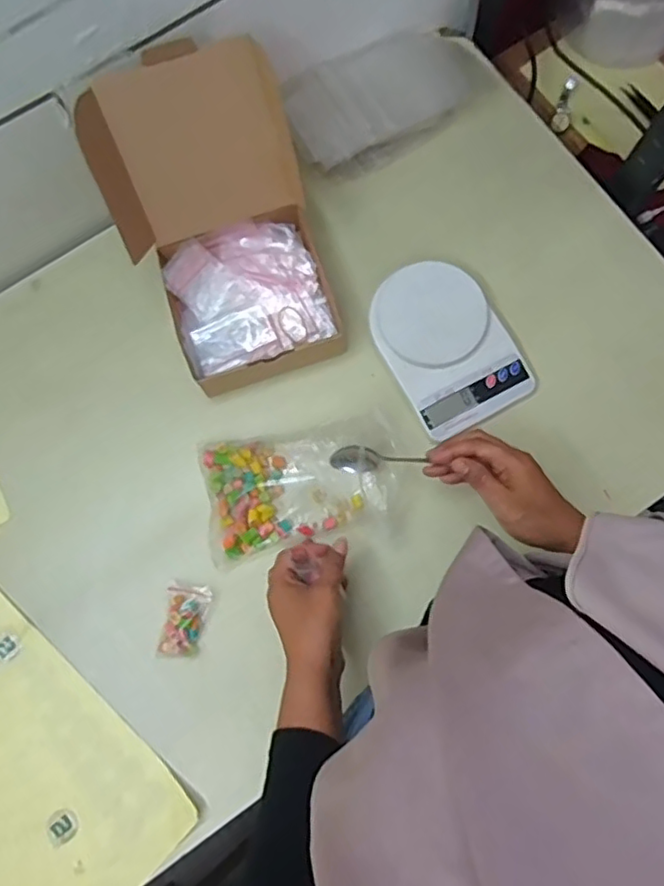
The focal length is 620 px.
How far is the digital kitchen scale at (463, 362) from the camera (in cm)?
67.5
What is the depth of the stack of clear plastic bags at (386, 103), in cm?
72.6
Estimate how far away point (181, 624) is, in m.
0.620
